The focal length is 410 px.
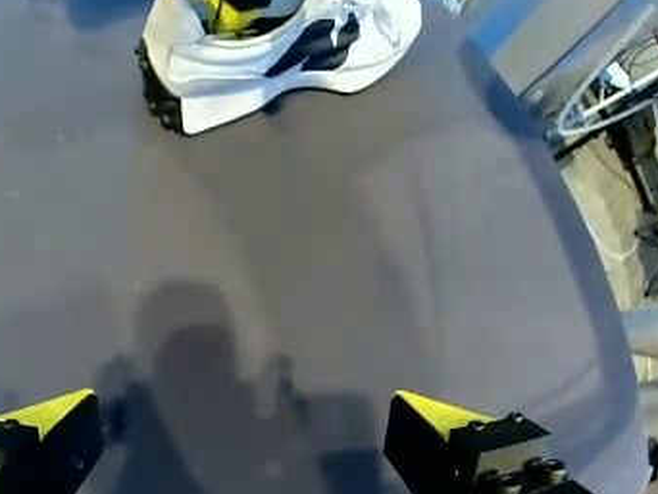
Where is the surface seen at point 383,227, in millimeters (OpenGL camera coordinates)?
(46, 16, -341)

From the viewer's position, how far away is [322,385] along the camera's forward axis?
292 mm

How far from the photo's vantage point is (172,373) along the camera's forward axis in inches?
10.26

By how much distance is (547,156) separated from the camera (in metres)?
0.440

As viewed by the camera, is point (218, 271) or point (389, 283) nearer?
point (218, 271)

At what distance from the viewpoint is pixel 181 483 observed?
0.794 feet

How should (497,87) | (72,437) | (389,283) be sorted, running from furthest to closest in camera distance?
(497,87)
(389,283)
(72,437)

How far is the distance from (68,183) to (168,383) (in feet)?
0.573

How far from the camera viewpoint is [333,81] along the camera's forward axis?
347 millimetres

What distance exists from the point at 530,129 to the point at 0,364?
583mm

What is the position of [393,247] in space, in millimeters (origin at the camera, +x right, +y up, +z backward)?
(54, 0, -339)

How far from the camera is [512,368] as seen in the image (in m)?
0.350

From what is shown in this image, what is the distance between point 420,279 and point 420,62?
0.791 ft

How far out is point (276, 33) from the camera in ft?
0.849

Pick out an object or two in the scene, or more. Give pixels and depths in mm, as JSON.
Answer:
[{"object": "shoe", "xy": [283, 47], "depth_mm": 272}]

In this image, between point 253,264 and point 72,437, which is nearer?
point 72,437

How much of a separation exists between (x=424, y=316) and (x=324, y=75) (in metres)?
0.222

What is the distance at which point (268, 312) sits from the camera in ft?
0.962
